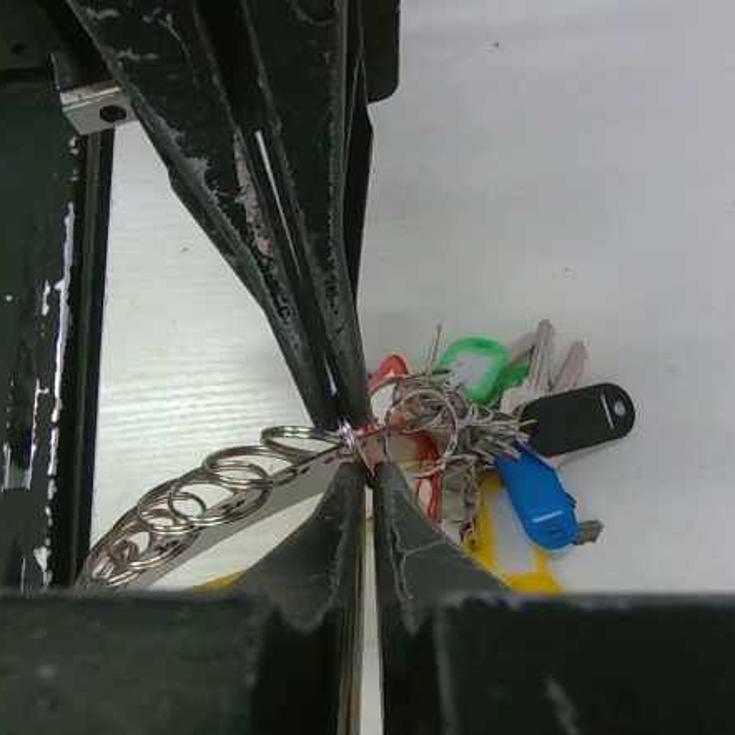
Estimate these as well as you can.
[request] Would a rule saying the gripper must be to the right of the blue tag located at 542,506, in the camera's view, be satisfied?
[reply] no
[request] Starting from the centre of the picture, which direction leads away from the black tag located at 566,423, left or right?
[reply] left
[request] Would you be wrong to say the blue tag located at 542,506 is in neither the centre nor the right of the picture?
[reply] yes
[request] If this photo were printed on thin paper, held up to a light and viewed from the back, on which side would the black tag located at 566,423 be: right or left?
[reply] left
